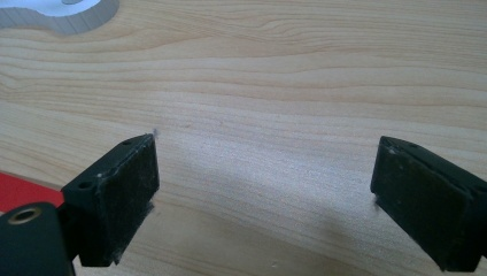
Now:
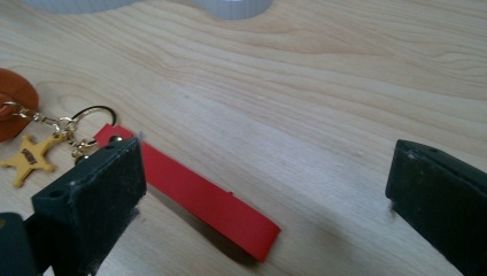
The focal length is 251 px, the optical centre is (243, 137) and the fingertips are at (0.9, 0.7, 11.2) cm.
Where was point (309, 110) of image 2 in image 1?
[145, 98]
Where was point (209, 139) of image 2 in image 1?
[49, 146]
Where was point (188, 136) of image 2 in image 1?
[28, 148]
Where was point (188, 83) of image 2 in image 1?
[30, 100]
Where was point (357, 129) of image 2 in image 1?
[188, 103]
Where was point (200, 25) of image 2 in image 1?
[45, 45]
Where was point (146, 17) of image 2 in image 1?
out of view
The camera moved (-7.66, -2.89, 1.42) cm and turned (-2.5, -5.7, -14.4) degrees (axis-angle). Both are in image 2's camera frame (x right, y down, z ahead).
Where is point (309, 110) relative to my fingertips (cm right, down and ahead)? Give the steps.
Match in image 1: (145, 98)
Lens distortion: small
With the camera's turn undone = (145, 98) rotated by (2.5, 5.7, 14.4) degrees = (185, 69)
Parallax in x = 185 - 309 = -124 px
Pixels from centre = 185 - 243 = -58 px
Depth = (focal length * move right - pixels from centre * move ahead) / parallax = (251 * (-7.66) - (-58) * 1.42) / (-124) = (-1922.66 - (-82.36)) / (-124) = -1840.3 / (-124) = 14.8 cm
Right of the camera = (x - centre x) * depth / focal length = (309 - 243) * 14.8 / 251 = 3.9 cm
Down from the camera = (y - centre y) * depth / focal length = (110 - 137) * 14.8 / 251 = -1.6 cm
From the fingertips = (right, down, depth) - fingertips = (3.9, -1.6, 14.8) - (0.9, 0.7, 11.2) = (3.0, -2.3, 3.6) cm
If I closed now, would that point be between the fingertips? no
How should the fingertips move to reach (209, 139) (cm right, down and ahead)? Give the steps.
Match in image 1: (49, 146)
Lens distortion: small
With the camera's turn undone = (49, 146) rotated by (2.5, 5.7, 14.4) degrees = (90, 92)
Parallax in x = 90 - 209 = -119 px
Pixels from centre = 90 - 243 = -153 px
Depth = (focal length * move right - pixels from centre * move ahead) / parallax = (251 * (-7.66) - (-153) * 1.42) / (-119) = (-1922.66 - (-217.26)) / (-119) = -1705.4 / (-119) = 14.3 cm
Right of the camera = (x - centre x) * depth / focal length = (209 - 243) * 14.3 / 251 = -1.9 cm
Down from the camera = (y - centre y) * depth / focal length = (139 - 137) * 14.3 / 251 = 0.1 cm
From the fingertips = (right, down, depth) - fingertips = (-1.9, 0.1, 14.3) - (0.9, 0.7, 11.2) = (-2.8, -0.6, 3.1) cm
If I closed now, would that point be between the fingertips? no
